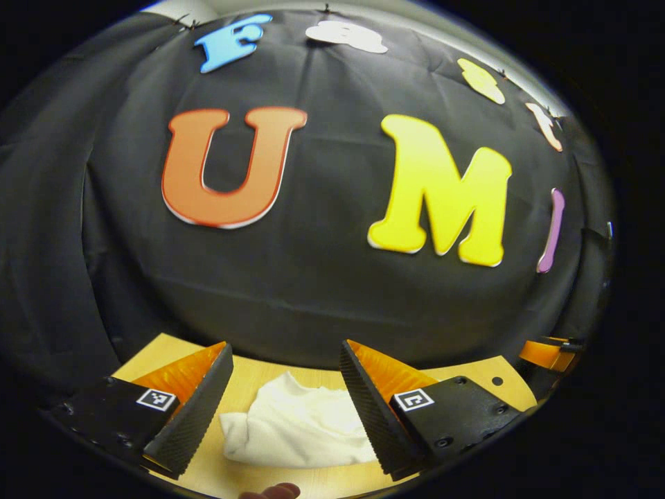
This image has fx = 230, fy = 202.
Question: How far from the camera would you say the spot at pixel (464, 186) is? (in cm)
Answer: approx. 33.6 centimeters

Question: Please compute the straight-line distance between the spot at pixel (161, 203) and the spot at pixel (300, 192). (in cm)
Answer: approx. 26.7 centimeters

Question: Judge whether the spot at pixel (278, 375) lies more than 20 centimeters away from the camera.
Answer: yes

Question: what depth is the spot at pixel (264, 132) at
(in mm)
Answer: approx. 310 millimeters

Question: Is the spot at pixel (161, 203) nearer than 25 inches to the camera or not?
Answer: yes

